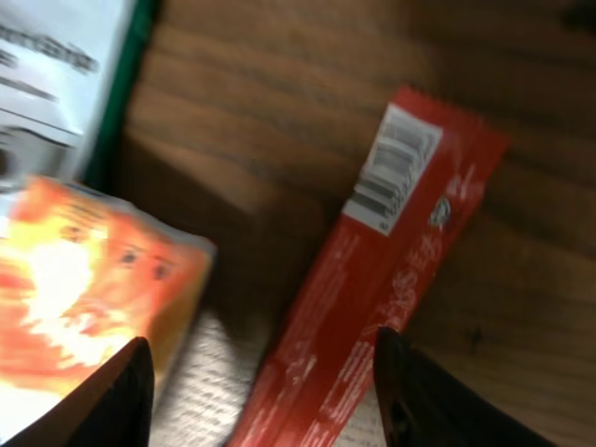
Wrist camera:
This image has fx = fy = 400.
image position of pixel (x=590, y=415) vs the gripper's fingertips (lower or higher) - Lower
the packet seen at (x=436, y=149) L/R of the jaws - Right
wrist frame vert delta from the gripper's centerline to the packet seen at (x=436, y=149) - 1.7 inches up
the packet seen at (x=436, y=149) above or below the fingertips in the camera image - Above
